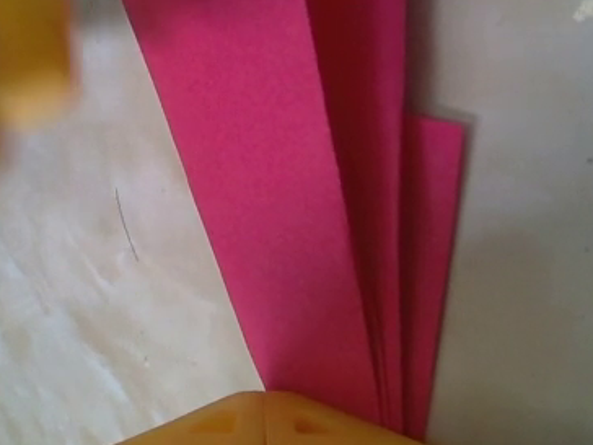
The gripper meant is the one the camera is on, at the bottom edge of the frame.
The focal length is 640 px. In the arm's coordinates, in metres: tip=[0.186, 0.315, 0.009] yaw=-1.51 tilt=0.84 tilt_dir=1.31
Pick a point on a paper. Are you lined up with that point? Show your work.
Paper: pixel (266, 77)
Spot straight below the gripper: (272, 422)
Gap right in the picture: about 0.005 m
Gap up in the picture: about 0.051 m
Picture right, in the arm's axes = (cos(yaw), sin(yaw)) = (cos(-1.51), sin(-1.51)) = (0.061, -0.998)
Picture up, in the arm's axes = (-sin(yaw), cos(yaw)) = (0.998, 0.061)
Move = gap right * picture right + gap up * picture up = 0.005 * (0.061, -0.998) + 0.051 * (0.998, 0.061) = (0.051, -0.002) m
Goal = tip + move = (0.186, 0.315) + (0.051, -0.002) = (0.237, 0.313) m
Distance to move = sqrt(0.051^2 + (-0.002)^2) = 0.051 m
Lined up (within 0.02 m)? 0.051 >= 0.02, so no
